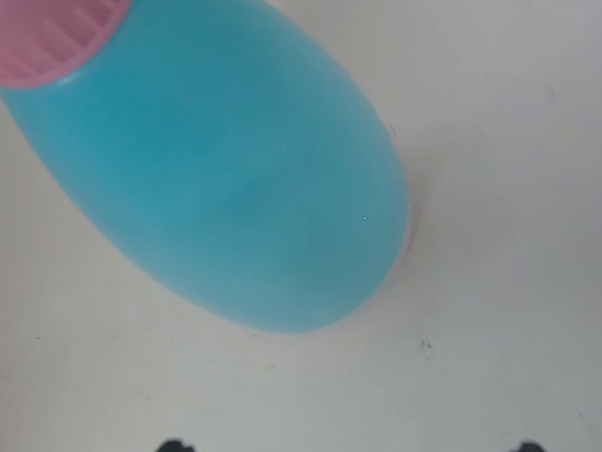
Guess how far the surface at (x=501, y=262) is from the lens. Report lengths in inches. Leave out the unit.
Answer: 7.3
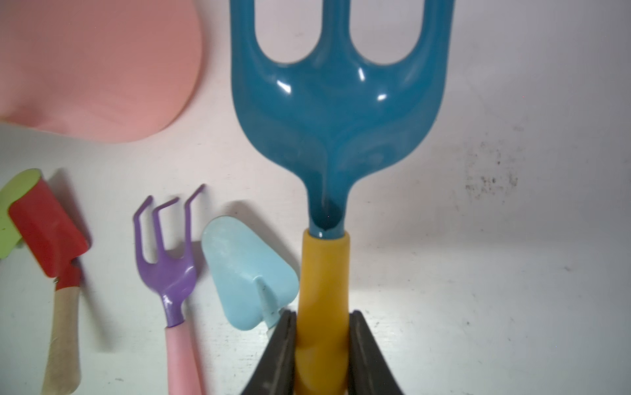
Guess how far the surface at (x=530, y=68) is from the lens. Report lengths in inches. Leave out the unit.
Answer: 6.4
